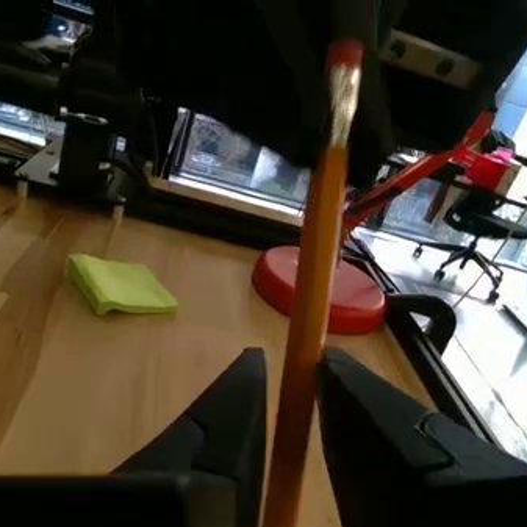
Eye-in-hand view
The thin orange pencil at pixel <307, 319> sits 13 millimeters from the gripper's fingertips.
